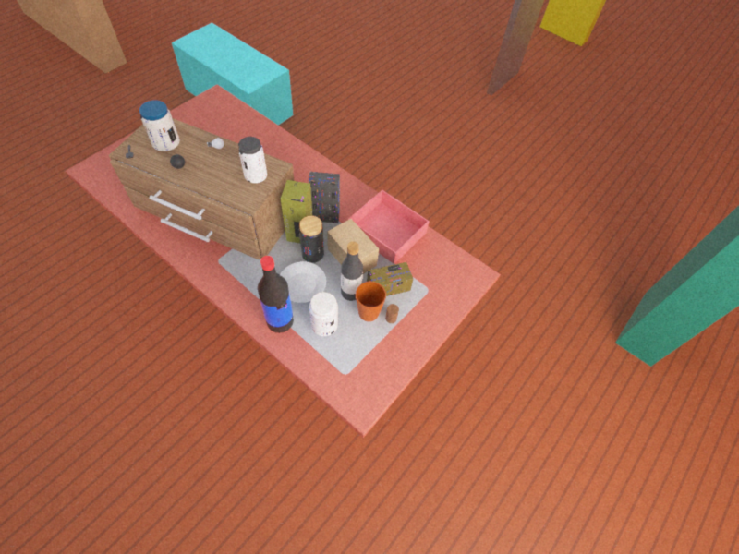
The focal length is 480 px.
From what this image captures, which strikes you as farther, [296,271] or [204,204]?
[296,271]

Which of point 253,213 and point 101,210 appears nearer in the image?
point 253,213

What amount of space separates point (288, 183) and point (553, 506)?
143.1 cm

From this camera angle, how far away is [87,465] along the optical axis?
1689 mm

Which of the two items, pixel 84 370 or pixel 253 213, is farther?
pixel 84 370

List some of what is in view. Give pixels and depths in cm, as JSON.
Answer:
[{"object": "jar", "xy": [311, 239], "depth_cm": 137.0}, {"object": "bottle", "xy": [351, 272], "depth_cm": 129.1}, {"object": "plate", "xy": [304, 281], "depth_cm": 143.5}, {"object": "box", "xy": [393, 278], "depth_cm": 138.1}]

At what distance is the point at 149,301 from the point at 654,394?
212.3 cm

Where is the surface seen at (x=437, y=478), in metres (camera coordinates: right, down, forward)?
(0.244, 0.725, 1.732)

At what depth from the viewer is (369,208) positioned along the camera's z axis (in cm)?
157.0

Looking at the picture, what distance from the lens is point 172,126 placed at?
4.449ft

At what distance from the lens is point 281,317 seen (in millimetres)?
1270

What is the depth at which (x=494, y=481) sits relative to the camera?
1738 millimetres

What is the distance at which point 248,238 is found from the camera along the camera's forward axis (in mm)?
1387

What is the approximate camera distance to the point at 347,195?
1.633m

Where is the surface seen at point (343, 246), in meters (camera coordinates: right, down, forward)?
(-0.077, -0.090, 1.403)

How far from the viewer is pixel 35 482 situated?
165.2 cm

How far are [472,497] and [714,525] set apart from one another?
33.76 inches

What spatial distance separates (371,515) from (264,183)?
1.164m
